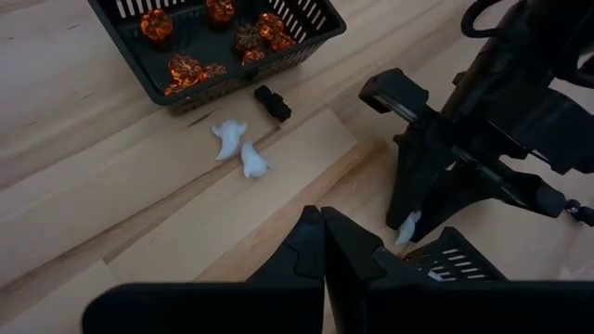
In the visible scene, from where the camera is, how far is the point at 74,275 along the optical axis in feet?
0.579

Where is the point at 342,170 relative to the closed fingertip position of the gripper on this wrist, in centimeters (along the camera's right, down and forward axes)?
(2.7, -1.9, 14.7)

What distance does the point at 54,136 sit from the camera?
0.194 m

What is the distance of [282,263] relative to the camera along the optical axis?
0.065m

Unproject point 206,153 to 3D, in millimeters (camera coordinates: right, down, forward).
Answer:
(-69, -12, 223)

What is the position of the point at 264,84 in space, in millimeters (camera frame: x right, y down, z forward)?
(-29, -72, 256)

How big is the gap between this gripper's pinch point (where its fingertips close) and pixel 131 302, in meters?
0.081

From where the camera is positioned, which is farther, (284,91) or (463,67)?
(463,67)

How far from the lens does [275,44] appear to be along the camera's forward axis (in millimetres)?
265

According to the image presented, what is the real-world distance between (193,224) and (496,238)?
279mm

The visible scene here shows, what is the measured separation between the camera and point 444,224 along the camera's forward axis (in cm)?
27.5

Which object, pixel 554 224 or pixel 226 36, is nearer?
pixel 226 36

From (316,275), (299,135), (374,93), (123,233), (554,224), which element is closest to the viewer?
(316,275)

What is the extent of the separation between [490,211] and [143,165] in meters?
0.315

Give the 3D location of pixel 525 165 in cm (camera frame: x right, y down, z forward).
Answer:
(25.5, -0.5, 33.5)

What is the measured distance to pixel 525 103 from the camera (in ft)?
0.608

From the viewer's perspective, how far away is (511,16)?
0.219m

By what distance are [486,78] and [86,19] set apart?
303mm

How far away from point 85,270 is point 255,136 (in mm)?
142

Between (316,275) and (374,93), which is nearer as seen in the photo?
(316,275)

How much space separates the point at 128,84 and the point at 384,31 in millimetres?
258

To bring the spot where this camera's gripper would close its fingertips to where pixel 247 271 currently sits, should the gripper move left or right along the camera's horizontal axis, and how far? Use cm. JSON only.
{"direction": "left", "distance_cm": 4.6}

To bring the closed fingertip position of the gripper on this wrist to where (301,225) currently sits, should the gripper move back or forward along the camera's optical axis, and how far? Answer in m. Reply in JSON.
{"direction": "back", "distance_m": 0.023}

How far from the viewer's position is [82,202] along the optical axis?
18.8 centimetres

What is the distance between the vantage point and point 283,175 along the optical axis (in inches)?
9.36

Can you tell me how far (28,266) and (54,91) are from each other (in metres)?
0.114

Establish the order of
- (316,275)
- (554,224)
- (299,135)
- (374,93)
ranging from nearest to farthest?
(316,275), (374,93), (299,135), (554,224)
